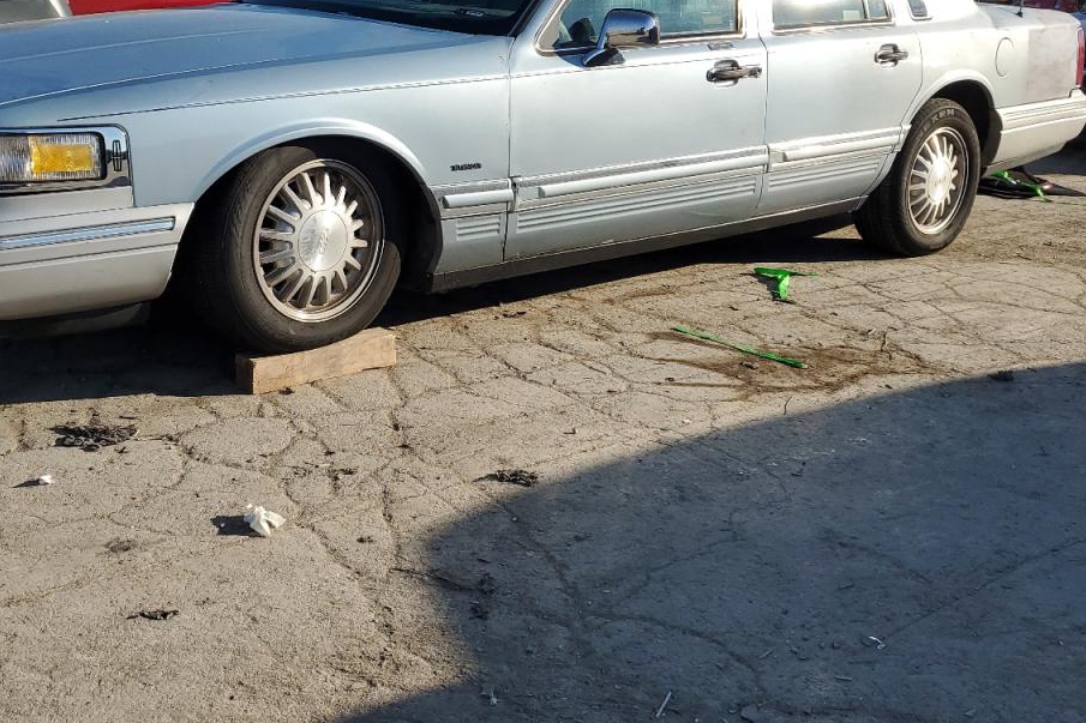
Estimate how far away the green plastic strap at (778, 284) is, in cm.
545.7
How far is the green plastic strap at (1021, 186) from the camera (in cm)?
775.0
